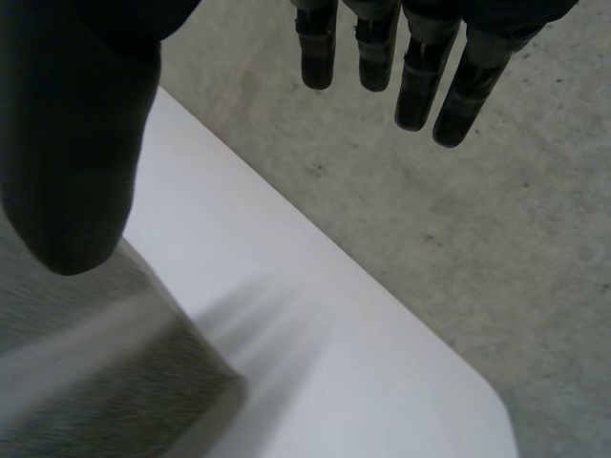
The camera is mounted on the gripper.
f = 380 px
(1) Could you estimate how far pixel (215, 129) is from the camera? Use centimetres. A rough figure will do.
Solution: 66
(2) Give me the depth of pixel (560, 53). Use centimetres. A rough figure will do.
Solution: 47
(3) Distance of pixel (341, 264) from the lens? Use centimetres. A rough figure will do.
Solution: 57
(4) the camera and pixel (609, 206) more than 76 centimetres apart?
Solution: No
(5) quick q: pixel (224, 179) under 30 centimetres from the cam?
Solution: No
